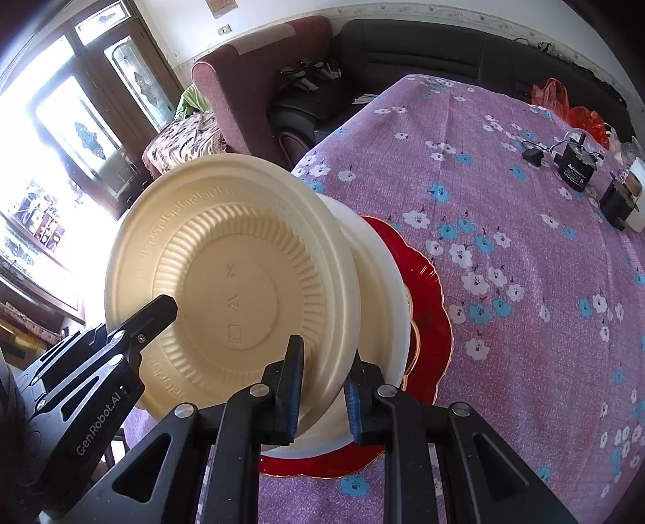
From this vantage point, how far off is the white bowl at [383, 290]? ~99 mm
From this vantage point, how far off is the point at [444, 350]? ~135 mm
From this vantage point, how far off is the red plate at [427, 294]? ~157 mm
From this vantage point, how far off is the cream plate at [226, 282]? ~144 mm
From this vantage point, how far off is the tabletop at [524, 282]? ~174 mm
